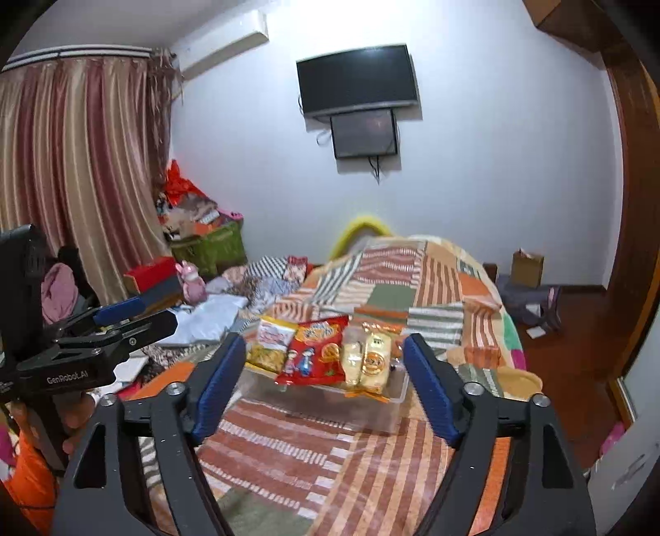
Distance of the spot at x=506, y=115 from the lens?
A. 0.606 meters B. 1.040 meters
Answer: B
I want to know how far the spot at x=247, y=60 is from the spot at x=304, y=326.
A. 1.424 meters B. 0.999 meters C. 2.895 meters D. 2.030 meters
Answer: D
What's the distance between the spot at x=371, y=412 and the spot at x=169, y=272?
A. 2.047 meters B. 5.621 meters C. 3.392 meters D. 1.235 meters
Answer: D
